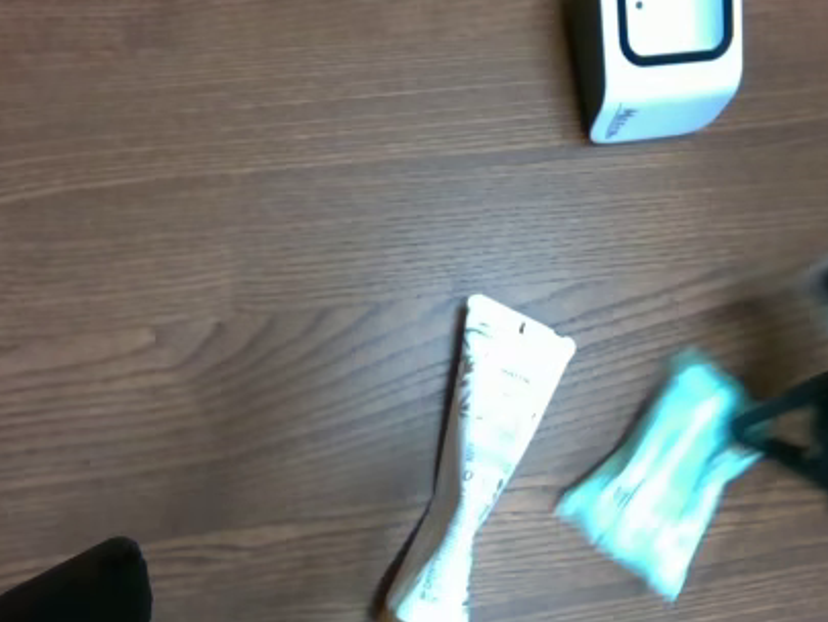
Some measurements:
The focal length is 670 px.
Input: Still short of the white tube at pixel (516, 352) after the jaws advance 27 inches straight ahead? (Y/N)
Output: N
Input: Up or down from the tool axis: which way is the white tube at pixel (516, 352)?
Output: down
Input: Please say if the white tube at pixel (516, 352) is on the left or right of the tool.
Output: right
